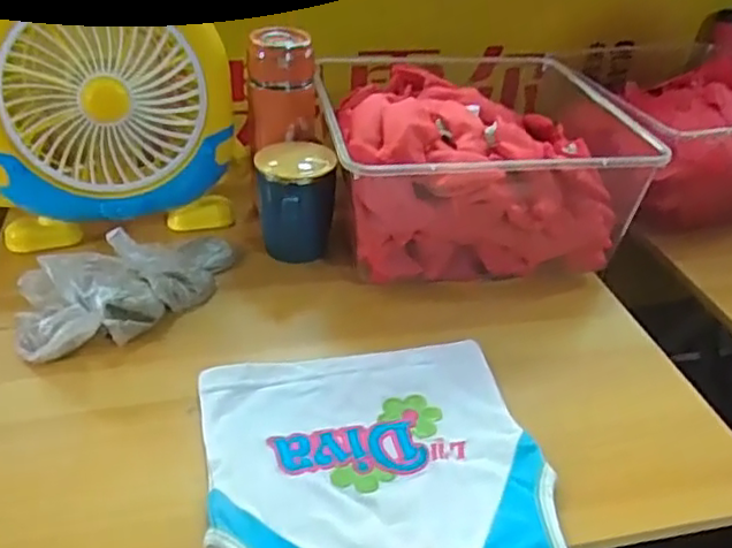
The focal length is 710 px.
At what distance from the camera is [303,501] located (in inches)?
18.80

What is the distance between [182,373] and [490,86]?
65.6 cm

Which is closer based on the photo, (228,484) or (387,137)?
(228,484)

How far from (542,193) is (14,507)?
49.0cm

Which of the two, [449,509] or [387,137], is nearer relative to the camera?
[449,509]

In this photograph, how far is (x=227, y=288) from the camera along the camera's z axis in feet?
2.196

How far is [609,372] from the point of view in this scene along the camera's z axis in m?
0.618

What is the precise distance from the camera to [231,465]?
1.626ft

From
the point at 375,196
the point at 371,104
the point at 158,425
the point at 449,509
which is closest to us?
the point at 449,509

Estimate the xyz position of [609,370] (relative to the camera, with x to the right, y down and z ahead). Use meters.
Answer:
(0.213, 0.084, 0.619)

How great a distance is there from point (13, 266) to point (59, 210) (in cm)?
6.9

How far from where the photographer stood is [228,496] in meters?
0.472

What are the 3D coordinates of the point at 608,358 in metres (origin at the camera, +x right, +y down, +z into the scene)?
(0.214, 0.075, 0.623)

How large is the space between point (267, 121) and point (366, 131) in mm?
121

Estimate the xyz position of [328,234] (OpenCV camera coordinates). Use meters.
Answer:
(-0.038, -0.040, 0.716)

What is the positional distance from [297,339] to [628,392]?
0.293 m

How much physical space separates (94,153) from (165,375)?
0.239 m

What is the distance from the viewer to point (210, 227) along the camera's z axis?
0.753 meters

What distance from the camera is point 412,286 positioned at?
707 millimetres

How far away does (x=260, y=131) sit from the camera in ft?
2.357

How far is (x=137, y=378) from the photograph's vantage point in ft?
1.891

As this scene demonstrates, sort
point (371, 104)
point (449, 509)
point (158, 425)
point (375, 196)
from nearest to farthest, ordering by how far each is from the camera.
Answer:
point (449, 509)
point (158, 425)
point (375, 196)
point (371, 104)

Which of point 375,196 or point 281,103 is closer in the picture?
point 375,196
